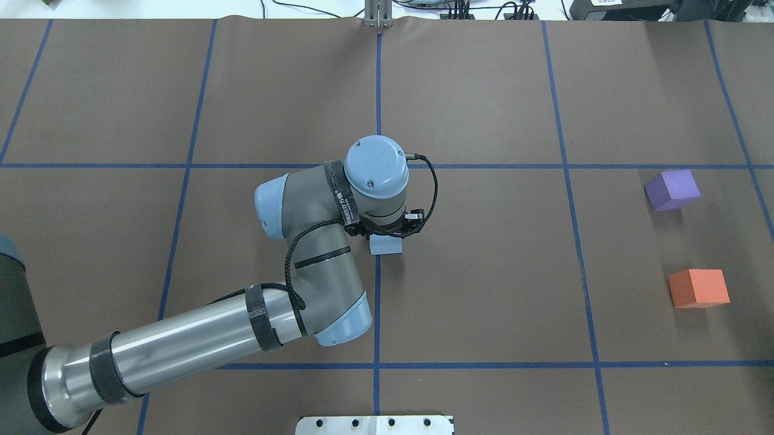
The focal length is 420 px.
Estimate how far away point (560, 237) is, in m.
0.851
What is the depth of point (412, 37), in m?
1.025
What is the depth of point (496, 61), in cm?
99.9
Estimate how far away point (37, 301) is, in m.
0.783
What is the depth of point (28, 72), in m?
0.971
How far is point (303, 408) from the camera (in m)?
0.731
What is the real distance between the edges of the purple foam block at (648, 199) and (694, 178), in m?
0.087
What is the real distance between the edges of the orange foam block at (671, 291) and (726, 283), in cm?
8.5
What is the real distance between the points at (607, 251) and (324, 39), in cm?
79.1
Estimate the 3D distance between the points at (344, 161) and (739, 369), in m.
0.810
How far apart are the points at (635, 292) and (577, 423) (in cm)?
27.4
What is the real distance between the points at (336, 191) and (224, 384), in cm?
45.3
